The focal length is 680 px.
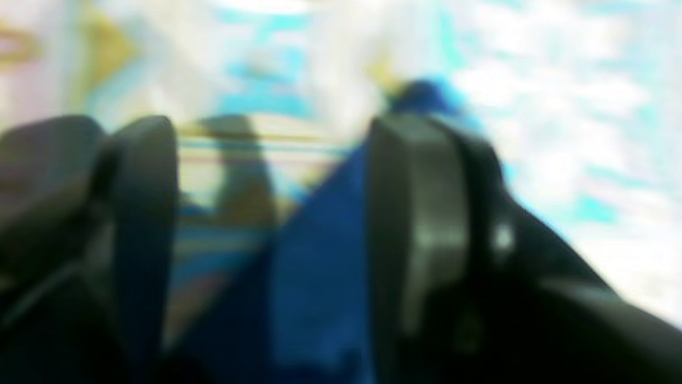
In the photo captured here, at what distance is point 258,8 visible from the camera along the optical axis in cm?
16.9

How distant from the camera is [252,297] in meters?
0.161

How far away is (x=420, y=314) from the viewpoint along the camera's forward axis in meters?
0.091

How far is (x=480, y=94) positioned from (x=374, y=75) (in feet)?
0.108

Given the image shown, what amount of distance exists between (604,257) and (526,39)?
0.222ft

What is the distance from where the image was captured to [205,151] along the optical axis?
15.9 cm

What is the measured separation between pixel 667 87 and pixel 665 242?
4.9cm

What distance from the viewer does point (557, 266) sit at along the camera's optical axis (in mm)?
87

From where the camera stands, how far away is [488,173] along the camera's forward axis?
0.304 ft

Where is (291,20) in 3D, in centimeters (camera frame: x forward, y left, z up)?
(17.2, 1.3, 4.3)

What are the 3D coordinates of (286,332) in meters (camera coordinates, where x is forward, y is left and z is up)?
(0.163, 0.014, -0.034)

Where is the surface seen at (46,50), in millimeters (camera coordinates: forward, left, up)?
(147, 66, 31)

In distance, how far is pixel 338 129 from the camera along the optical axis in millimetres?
174

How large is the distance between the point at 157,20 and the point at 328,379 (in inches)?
3.76

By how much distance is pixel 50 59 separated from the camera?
14.7 centimetres

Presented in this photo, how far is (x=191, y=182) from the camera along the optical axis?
15.7cm
